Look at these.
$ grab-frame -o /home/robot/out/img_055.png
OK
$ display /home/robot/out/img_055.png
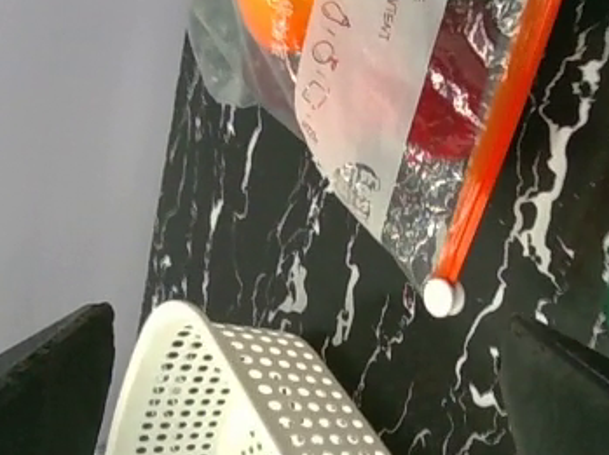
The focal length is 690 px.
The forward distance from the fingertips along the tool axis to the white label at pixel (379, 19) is 15.7 centimetres.
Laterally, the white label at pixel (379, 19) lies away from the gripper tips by 3.1 centimetres to the right.
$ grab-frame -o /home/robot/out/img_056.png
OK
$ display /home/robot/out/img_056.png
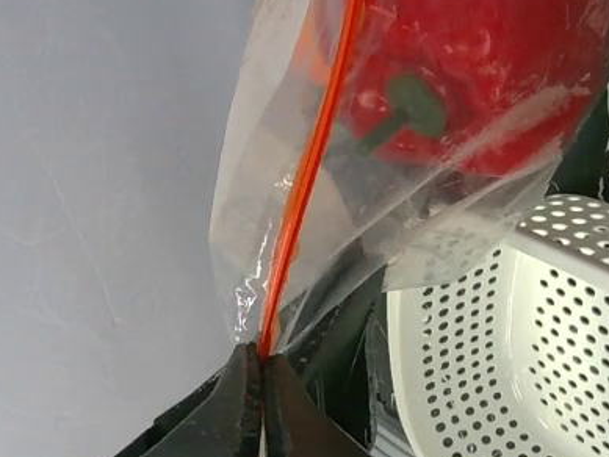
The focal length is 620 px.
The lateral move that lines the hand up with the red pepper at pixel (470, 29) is 5.3 centimetres to the right.
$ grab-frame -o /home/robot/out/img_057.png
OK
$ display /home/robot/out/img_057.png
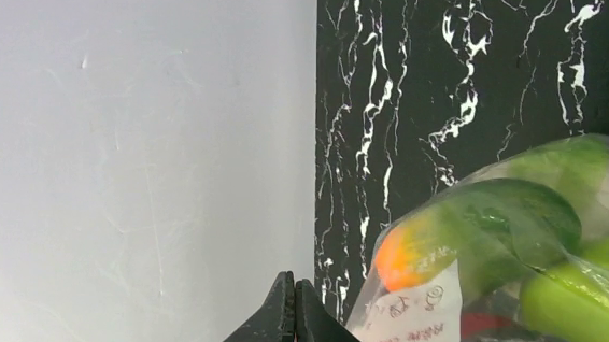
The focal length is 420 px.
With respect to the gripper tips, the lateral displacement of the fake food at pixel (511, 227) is 11.1 centimetres to the right.
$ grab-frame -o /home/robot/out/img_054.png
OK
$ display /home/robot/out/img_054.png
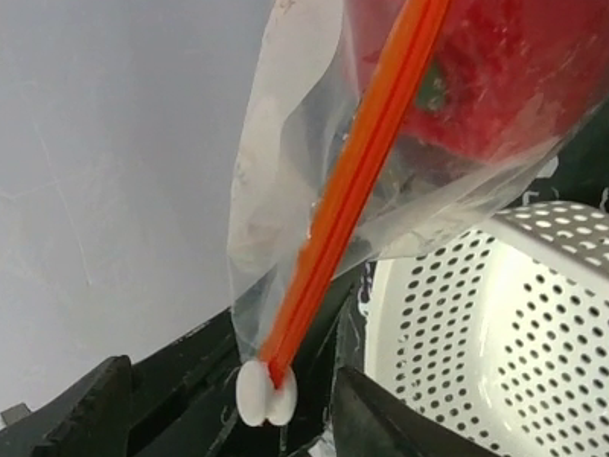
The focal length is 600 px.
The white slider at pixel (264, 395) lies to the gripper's right.
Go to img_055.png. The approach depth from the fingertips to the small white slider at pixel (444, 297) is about 7.9 centimetres.
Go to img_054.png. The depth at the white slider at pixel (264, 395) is 16.7 centimetres.
